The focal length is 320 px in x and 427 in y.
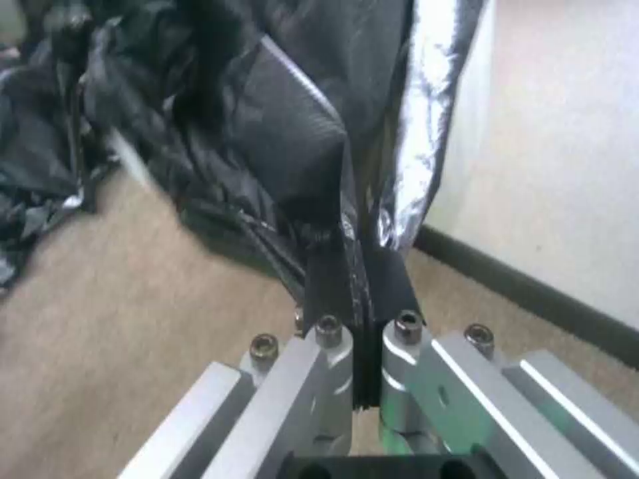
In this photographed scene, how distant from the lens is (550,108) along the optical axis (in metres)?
0.395

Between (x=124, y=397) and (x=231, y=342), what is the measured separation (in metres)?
0.198

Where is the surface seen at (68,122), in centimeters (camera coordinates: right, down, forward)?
(-66.6, -23.2, 84.0)

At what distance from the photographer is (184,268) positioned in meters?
0.706

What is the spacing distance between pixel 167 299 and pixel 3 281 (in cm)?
42.2

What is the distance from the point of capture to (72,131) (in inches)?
33.05

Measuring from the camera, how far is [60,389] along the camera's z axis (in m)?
0.595

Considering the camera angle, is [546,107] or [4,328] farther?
[4,328]

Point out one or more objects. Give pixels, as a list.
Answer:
- film (299,132)

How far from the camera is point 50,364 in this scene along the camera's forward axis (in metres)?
0.627

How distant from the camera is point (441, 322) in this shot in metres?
0.566

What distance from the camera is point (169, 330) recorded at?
2.059 feet

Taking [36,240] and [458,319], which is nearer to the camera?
[458,319]

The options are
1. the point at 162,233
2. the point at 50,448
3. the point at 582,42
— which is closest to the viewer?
the point at 582,42

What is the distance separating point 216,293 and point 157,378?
0.158 metres

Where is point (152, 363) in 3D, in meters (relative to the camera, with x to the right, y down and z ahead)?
(-0.314, 0.174, 0.596)

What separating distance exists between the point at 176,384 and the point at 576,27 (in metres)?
0.682

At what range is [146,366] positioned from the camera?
594mm
